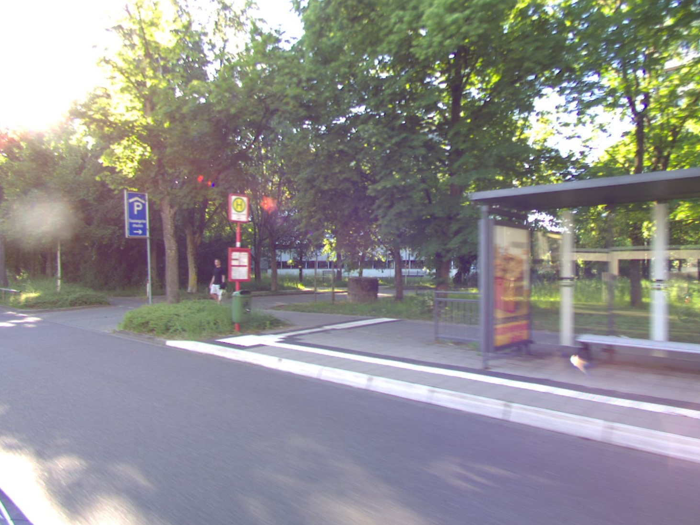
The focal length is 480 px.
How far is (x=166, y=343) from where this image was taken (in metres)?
10.8

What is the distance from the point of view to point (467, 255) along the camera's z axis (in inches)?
504

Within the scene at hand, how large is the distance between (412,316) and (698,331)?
693cm

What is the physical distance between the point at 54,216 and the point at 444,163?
629 inches

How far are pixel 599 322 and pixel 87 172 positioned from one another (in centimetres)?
2282

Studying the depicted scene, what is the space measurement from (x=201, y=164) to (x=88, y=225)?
54.8 feet

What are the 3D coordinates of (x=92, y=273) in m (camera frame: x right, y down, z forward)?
(-16.60, 0.71, 32.02)

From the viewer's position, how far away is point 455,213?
1360cm

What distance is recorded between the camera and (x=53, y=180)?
2116cm

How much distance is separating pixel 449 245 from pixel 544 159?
3.73m

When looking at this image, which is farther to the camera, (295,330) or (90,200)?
(90,200)

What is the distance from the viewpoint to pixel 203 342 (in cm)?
1012

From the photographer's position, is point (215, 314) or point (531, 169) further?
point (531, 169)

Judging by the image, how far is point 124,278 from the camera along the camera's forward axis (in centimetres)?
3136

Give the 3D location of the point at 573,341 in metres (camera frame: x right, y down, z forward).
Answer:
(4.24, 1.46, 8.85)

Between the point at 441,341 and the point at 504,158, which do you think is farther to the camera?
the point at 504,158

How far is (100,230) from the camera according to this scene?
22.2 m

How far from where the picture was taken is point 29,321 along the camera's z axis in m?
17.3

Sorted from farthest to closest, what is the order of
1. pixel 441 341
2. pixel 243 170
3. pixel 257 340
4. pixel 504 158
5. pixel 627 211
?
pixel 243 170 → pixel 504 158 → pixel 627 211 → pixel 257 340 → pixel 441 341

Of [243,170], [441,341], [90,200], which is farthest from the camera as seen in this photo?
[90,200]

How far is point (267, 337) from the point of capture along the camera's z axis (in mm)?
10581

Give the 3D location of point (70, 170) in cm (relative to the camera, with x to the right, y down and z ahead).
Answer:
(-1241, -399, 2206)

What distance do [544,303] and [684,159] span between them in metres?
12.6
